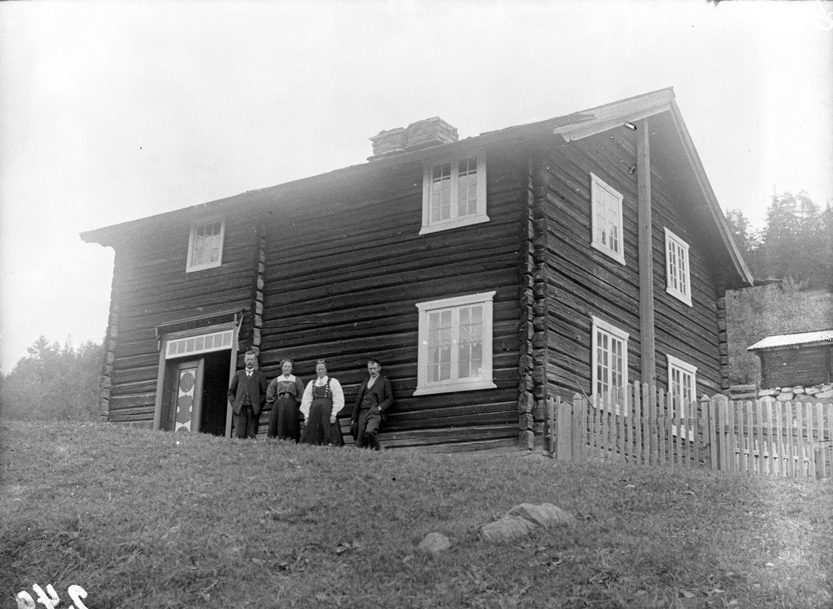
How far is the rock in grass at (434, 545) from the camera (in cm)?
1116.8
